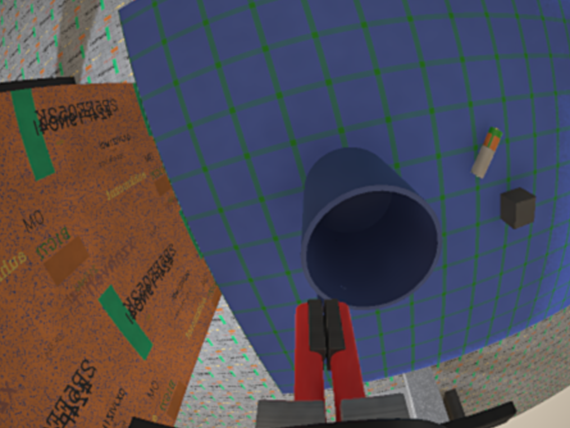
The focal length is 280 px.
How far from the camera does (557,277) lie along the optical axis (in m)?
0.27

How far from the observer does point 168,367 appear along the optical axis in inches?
17.08

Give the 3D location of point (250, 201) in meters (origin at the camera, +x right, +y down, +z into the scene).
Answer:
(-0.032, -0.011, 0.262)

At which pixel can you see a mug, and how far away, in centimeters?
(365, 232), 25.4 centimeters

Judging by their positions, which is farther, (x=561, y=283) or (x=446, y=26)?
(x=561, y=283)

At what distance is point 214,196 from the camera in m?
0.26

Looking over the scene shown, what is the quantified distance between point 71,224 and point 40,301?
0.397 feet

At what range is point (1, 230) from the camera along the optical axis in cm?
20.5

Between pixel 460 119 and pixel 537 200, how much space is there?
0.15 metres

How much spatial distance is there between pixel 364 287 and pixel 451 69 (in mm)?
202

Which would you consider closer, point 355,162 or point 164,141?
point 355,162

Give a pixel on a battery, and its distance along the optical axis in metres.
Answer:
(487, 151), 0.208 metres

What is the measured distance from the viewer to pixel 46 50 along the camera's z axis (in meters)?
1.01

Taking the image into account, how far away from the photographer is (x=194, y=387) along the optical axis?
203.0 centimetres

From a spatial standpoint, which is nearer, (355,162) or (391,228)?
(355,162)

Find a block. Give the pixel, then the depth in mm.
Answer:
(518,208), 209 mm

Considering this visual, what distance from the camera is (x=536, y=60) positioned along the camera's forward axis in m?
0.17

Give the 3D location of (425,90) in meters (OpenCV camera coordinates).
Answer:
(0.121, -0.108, 0.206)

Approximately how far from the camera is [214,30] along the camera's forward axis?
20.0 centimetres

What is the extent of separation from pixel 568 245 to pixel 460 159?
0.26 m
